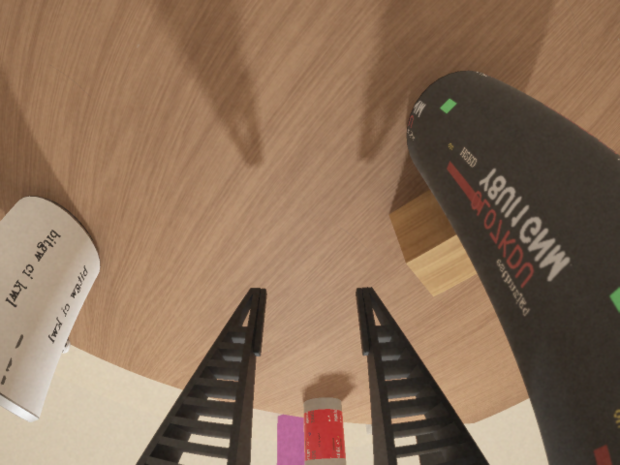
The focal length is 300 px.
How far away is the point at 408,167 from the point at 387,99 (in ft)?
0.108

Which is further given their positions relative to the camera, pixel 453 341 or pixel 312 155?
pixel 453 341

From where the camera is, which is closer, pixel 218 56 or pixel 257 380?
pixel 218 56

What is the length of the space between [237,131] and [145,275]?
115 mm

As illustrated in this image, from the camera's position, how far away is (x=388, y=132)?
114mm

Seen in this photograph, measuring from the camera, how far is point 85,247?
135 mm

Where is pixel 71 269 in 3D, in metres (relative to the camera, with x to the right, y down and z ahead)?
(-0.126, 0.020, 0.122)

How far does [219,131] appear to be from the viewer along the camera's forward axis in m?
0.111

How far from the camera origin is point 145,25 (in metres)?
0.080

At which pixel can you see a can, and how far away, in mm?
(535, 246), 44 mm

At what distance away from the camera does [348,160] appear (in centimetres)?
12.2

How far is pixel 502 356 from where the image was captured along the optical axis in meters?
0.287

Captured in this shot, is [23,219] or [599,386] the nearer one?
[599,386]

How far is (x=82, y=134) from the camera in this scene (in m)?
0.105

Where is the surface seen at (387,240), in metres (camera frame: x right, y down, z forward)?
(0.040, 0.004, 0.153)

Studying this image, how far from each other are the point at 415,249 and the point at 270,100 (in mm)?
83

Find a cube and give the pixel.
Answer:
[431,244]

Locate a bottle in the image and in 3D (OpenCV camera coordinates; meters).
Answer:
(324,432), at (0.016, 0.226, 0.285)

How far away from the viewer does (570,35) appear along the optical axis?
0.076 m

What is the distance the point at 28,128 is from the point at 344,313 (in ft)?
0.727
